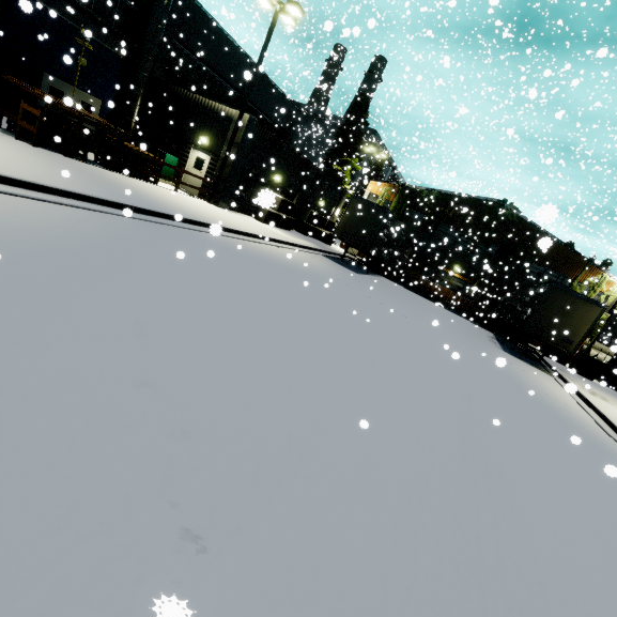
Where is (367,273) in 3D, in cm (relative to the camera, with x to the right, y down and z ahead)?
(422, -251, 2479)

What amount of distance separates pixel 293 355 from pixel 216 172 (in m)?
16.3

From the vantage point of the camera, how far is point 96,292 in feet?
15.8

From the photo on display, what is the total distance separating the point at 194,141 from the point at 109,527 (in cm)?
2135

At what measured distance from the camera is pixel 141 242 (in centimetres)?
795

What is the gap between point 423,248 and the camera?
34395 mm

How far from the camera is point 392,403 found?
19.1 feet

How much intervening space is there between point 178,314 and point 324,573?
4000 mm

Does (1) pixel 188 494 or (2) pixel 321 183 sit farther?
(2) pixel 321 183

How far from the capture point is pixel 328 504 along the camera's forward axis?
3.13 meters

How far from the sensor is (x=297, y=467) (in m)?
3.39

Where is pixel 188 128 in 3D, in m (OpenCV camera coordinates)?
(-6.89, -10.29, 19.78)

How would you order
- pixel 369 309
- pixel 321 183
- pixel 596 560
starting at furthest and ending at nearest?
pixel 321 183 > pixel 369 309 > pixel 596 560

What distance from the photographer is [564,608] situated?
3232mm

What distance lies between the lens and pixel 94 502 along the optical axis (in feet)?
7.28

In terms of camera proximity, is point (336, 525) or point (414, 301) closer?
point (336, 525)

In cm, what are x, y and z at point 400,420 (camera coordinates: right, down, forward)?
(144, 177, 536)

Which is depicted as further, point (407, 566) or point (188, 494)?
point (407, 566)

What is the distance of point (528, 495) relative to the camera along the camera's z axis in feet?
16.4

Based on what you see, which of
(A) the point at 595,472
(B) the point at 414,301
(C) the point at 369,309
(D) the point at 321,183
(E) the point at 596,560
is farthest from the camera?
(D) the point at 321,183

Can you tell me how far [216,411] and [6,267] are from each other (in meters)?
3.42

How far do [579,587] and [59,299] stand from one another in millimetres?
6762

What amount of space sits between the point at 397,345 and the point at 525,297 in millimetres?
16592
